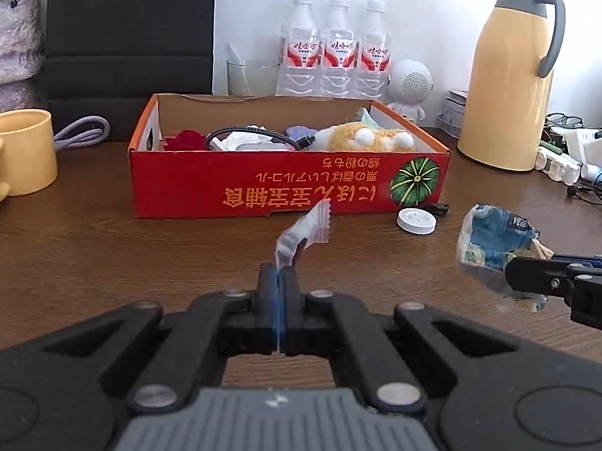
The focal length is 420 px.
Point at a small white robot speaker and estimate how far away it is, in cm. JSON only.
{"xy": [412, 84], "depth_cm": 66.8}
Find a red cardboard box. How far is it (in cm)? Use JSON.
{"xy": [176, 184], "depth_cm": 37.6}
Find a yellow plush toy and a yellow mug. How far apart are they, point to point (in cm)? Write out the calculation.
Yellow plush toy: at (350, 137), depth ≈ 43.1 cm
Yellow mug: at (16, 162), depth ≈ 38.6 cm
Offset in the image plane ≈ 35.9 cm
Depth offset = 43.1 - 38.6 = 4.5 cm
Distance = √(offset in the image plane² + depth offset²) = √(35.9² + 4.5²) = 36.2 cm
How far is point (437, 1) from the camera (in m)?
0.69
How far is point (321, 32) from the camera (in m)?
0.65
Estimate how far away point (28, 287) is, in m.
0.27
